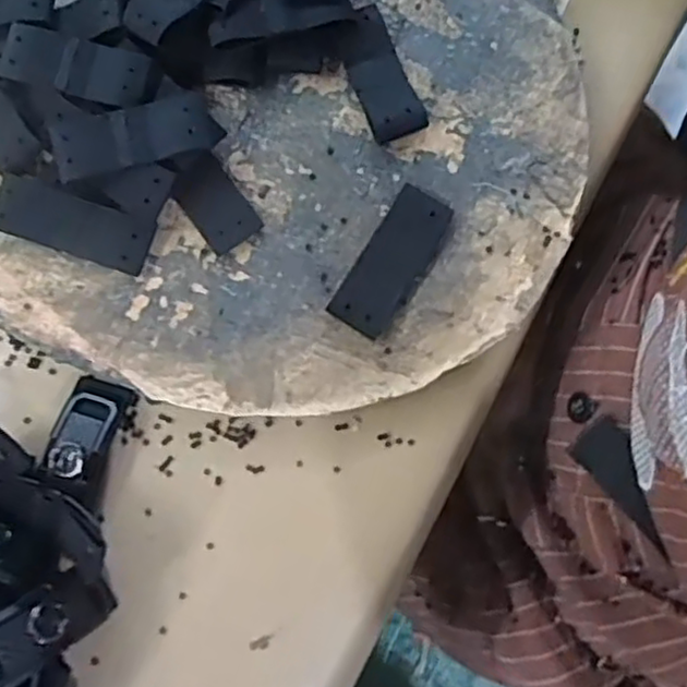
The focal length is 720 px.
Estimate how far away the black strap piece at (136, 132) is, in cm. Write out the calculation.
Endpoints: (52, 154), (217, 122)
True size ≈ 7.1 cm
Size in the image = √((217 − 52)² + (154 − 122)²) = 168 px
Depth = focal length × true size ÷ size in the image = 720 × 7.1 ÷ 168 = 30.4 cm
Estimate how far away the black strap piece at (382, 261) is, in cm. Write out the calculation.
Endpoints: (436, 197), (352, 329)
True size ≈ 6.8 cm
Size in the image = √((436 − 352)² + (329 − 197)²) = 156 px
Depth = focal length × true size ÷ size in the image = 720 × 6.8 ÷ 156 = 31.4 cm
